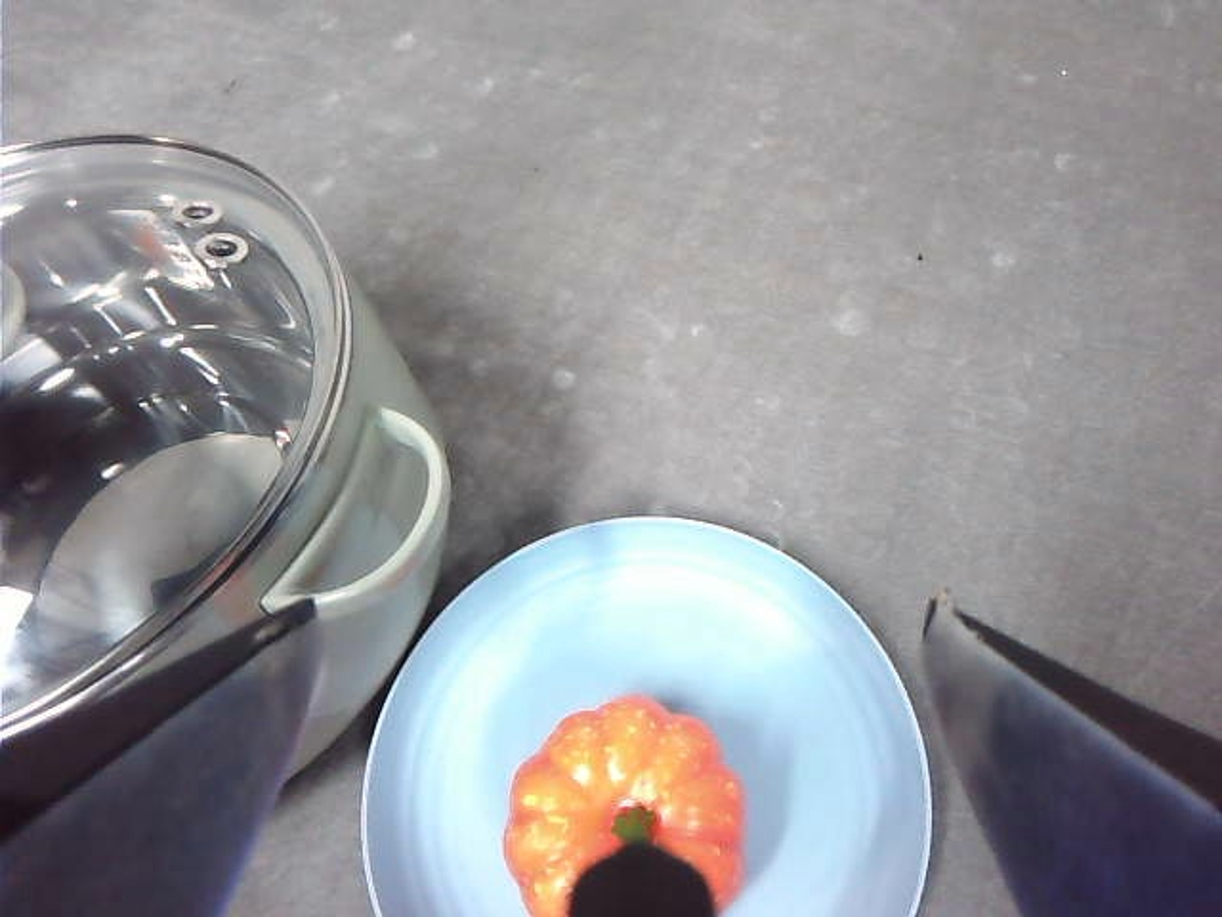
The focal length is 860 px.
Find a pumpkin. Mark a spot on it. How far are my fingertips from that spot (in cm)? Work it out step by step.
Where the fingertips would meet: pixel (625, 622), depth ≈ 13.4 cm
Pumpkin: pixel (623, 772), depth ≈ 27.4 cm
Ahead = object depth - fingertip depth = 27.4 - 13.4 = 14.0 cm
Right of the fingertips ≈ -0.1 cm
Down from the fingertips ≈ 7.5 cm
Distance = sqrt(ahead^2 + right^2 + down^2) = sqrt(14.0^2 + (-0.1)^2 + 7.5^2) = 15.9 cm
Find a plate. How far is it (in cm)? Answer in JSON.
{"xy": [631, 612], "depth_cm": 35.9}
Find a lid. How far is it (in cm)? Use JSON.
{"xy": [155, 381], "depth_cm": 37.9}
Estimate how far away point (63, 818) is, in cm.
7.6
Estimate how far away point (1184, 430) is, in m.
0.381
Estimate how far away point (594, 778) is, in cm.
27.5
